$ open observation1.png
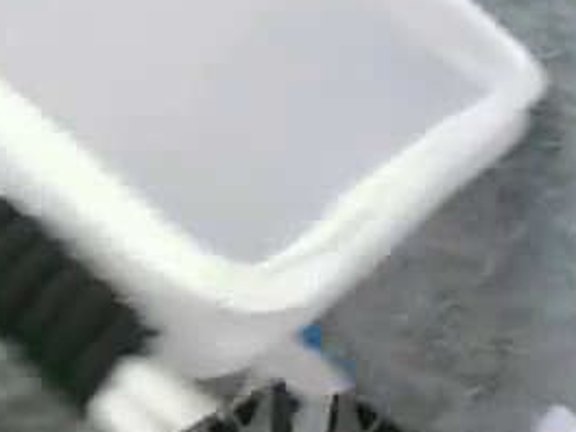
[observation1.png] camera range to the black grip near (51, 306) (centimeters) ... 18
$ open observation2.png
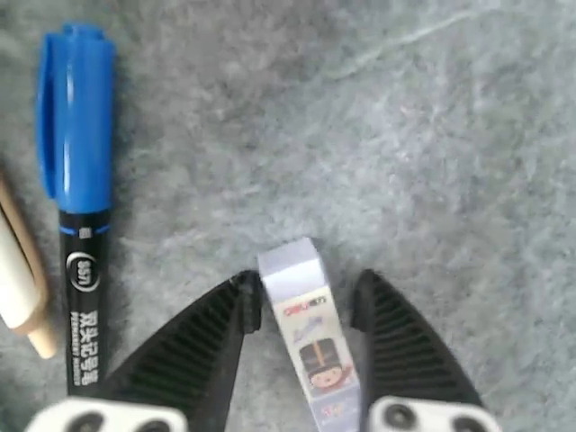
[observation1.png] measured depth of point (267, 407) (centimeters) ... 13
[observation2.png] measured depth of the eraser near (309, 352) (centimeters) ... 12
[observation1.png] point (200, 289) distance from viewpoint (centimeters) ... 18
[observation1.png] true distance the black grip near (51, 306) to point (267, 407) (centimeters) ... 7
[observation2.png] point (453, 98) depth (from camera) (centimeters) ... 11
